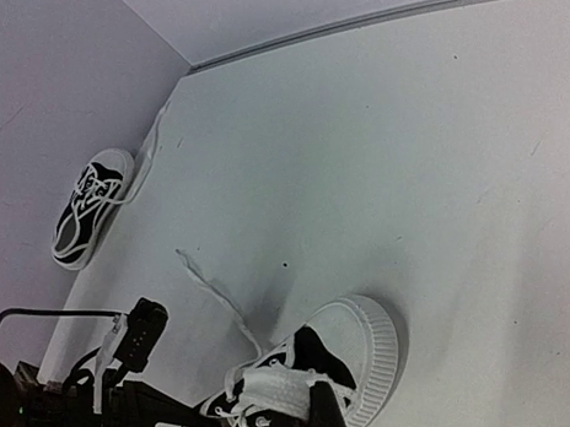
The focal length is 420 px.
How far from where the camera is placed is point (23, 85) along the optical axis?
2.201 feet

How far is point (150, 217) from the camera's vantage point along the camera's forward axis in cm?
67.3

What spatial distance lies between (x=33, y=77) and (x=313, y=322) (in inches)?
27.27

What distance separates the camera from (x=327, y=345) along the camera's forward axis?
336mm

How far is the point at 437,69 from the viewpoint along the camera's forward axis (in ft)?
1.458

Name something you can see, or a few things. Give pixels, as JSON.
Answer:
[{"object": "lace", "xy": [275, 392]}]

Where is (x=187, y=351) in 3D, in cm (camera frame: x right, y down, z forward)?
(-11.5, 16.3, 47.3)

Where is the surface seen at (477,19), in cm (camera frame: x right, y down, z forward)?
(23.4, -23.6, 44.1)

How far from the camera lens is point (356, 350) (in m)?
0.319

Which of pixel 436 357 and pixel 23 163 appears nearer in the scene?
pixel 436 357

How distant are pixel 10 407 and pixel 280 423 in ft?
0.798

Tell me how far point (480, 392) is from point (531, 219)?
144 millimetres

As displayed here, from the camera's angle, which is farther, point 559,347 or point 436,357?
point 436,357

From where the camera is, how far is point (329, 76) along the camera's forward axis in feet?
1.839

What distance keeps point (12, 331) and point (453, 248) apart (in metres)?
0.768

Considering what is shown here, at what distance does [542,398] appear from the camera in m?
0.239

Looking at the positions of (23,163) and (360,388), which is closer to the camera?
(360,388)

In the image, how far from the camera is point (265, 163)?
55.3 cm
